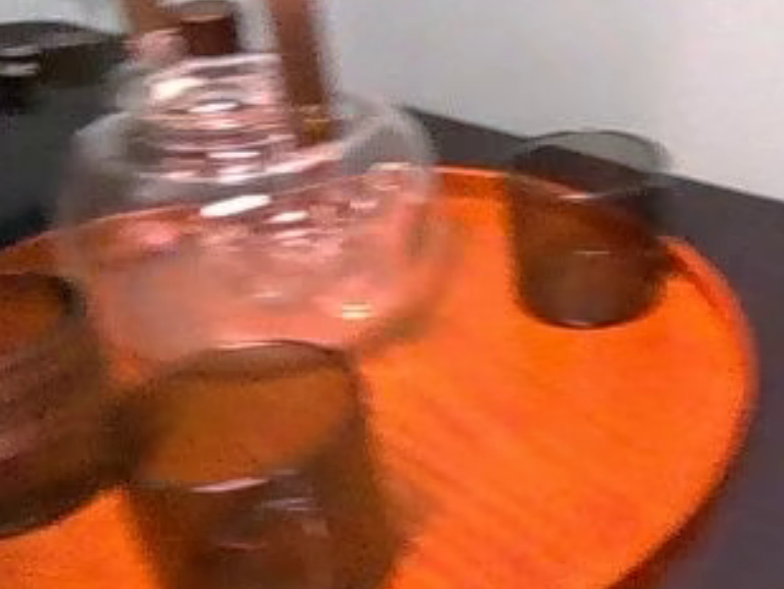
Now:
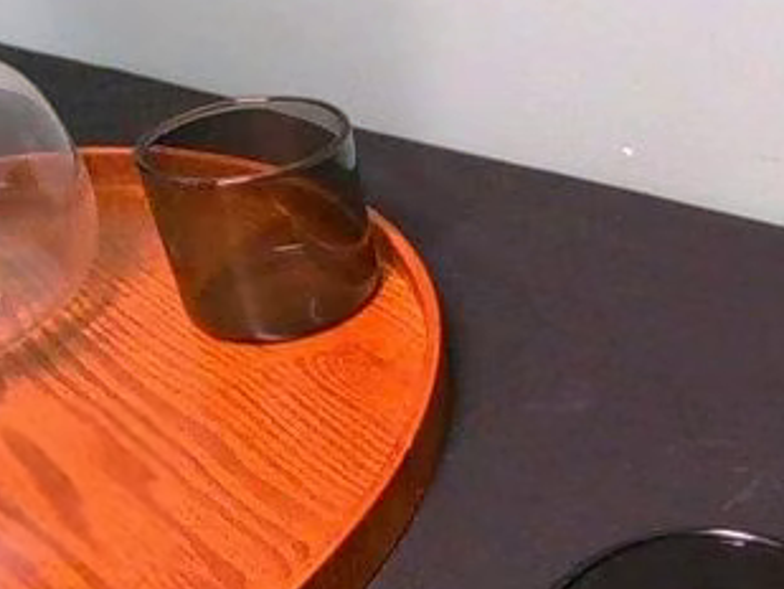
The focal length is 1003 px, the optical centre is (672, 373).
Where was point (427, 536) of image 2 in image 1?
[758, 479]
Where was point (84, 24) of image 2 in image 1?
[352, 61]
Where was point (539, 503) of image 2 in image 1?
out of view
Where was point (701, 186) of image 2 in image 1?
out of view
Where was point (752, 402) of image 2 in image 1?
out of view
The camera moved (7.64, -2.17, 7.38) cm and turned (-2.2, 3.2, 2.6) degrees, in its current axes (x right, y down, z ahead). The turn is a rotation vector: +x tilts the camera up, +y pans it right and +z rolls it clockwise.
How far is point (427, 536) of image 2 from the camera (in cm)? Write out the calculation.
Match in image 1: (758, 479)
Lens distortion: small
With the camera's turn undone = (758, 479) rotated by (2.2, -3.2, -2.6) degrees = (705, 437)
Disparity in x = 705 − 427 = 278 px
Pixels from centre = 705 − 672 = 33 px
Depth = (focal length × move right − pixels from centre × move ahead) / disparity = (1003 × 7.64 − 33 × 7.38) / 278 = (7662.92 − 243.54) / 278 = 7419.38 / 278 = 26.7 cm
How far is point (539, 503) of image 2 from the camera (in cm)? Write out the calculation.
Match in image 1: out of view, so can't triangulate
Depth ≈ 27.6 cm
